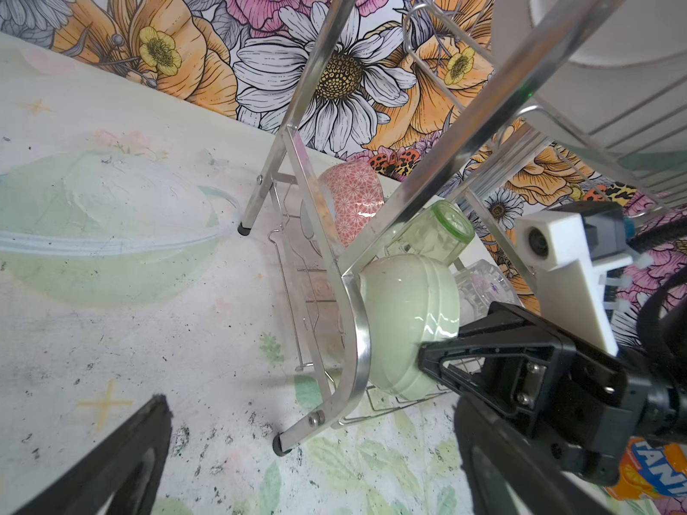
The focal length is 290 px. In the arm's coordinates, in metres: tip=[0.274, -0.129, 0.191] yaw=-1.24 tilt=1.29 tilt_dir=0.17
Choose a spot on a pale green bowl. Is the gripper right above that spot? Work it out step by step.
Pale green bowl: at (403, 312)
Where the gripper would land: (189, 492)
Gap right in the picture ≈ 0.091 m
Gap up in the picture ≈ 0.082 m
Picture right, in the arm's axes = (cos(yaw), sin(yaw)) = (cos(-1.24), sin(-1.24)) = (0.325, -0.946)
Picture up, in the arm's axes = (-sin(yaw), cos(yaw)) = (0.946, 0.325)
Move = gap right × picture right + gap up × picture up = 0.091 × (0.325, -0.946) + 0.082 × (0.946, 0.325) = (0.107, -0.059) m
Target = tip + move = (0.274, -0.129) + (0.107, -0.059) = (0.381, -0.188) m
Distance to move = √(0.107² + (-0.059)²) = 0.122 m
Lined up (within 0.02 m)? 0.122 ≥ 0.02, so no
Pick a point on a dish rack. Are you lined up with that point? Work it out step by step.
Dish rack: at (505, 89)
Where the gripper would land: (189, 492)
Gap right in the picture ≈ 0.034 m
Gap up in the picture ≈ 0.087 m
Picture right, in the arm's axes = (cos(yaw), sin(yaw)) = (cos(-1.24), sin(-1.24)) = (0.325, -0.946)
Picture up, in the arm's axes = (-sin(yaw), cos(yaw)) = (0.946, 0.325)
Move = gap right × picture right + gap up × picture up = 0.034 × (0.325, -0.946) + 0.087 × (0.946, 0.325) = (0.093, -0.004) m
Target = tip + move = (0.274, -0.129) + (0.093, -0.004) = (0.367, -0.133) m
Distance to move = √(0.093² + (-0.004)²) = 0.093 m
Lined up (within 0.02 m)? 0.093 ≥ 0.02, so no
